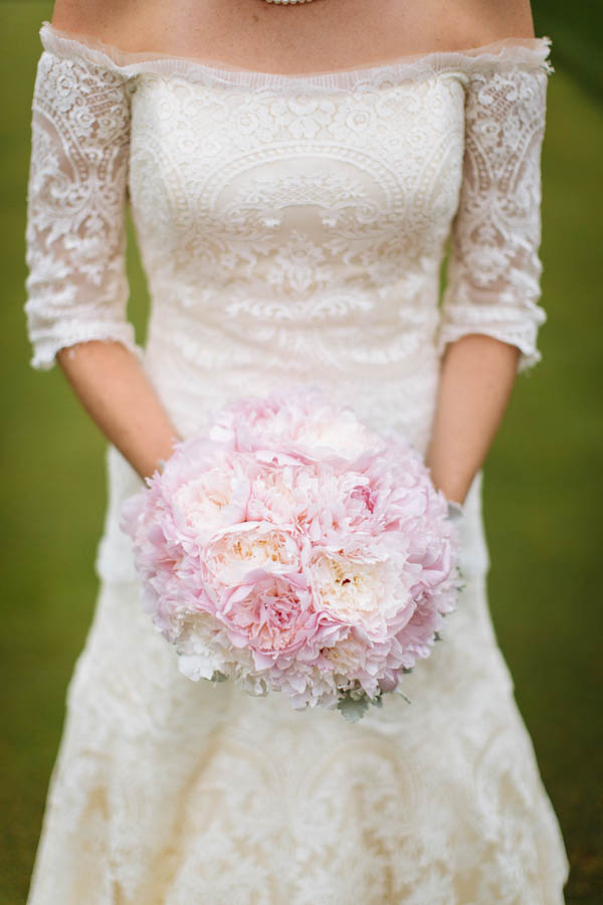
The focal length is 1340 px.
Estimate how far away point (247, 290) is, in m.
1.19
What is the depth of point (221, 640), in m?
0.99
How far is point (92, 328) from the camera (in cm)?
121.4
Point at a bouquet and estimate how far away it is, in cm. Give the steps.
Position in the image: (296, 554)
Opposite edges: (155, 476), (438, 632)
Size in the image = √((438 − 155)² + (632 − 476)²) = 323 px
Physical size ≈ 24.0 cm
Depth = focal length × physical size / size in the image = 1340 × 24.0 / 323 = 99.6 cm
